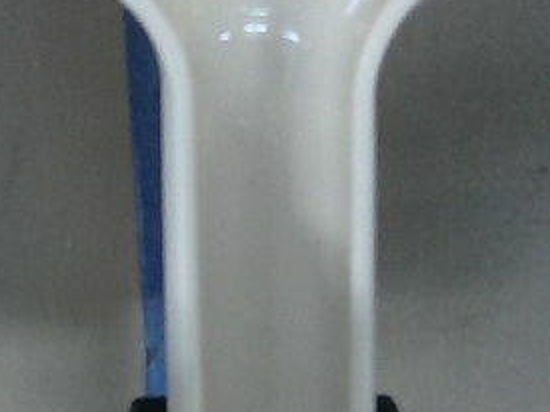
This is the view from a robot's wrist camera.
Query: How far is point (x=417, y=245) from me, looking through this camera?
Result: 21.7 centimeters
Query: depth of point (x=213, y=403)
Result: 14.1 centimeters
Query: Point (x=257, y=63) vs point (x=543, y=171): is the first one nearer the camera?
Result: yes
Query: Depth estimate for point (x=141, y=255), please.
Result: 20.9 centimeters
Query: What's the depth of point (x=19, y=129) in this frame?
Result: 20.1 centimeters
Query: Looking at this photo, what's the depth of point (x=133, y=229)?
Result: 20.8 centimeters
